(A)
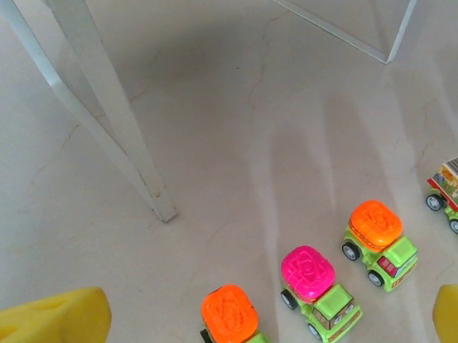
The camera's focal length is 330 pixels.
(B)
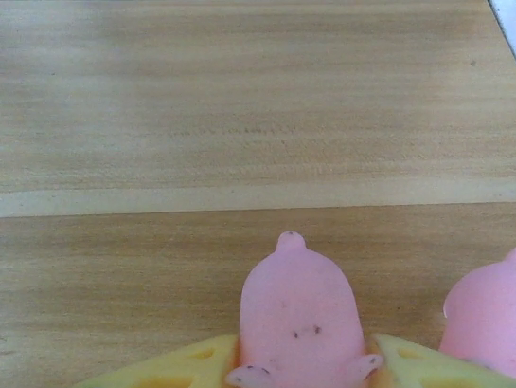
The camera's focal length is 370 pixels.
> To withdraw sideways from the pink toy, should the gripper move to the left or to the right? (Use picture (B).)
Left
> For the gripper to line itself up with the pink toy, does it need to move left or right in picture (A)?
Right
